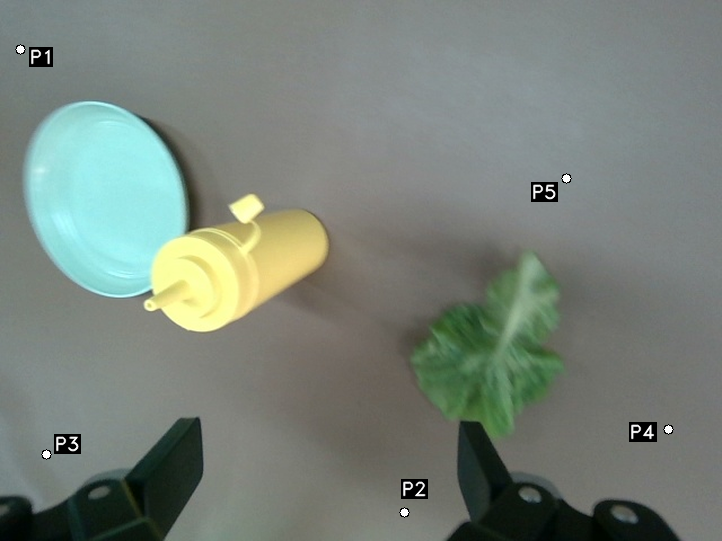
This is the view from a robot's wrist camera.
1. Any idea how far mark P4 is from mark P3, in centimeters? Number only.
73.9
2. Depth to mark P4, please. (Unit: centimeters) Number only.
36.2
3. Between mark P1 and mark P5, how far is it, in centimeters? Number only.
56.1
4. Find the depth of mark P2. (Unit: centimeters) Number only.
45.2
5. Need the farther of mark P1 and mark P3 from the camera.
mark P3
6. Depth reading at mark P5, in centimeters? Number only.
34.2
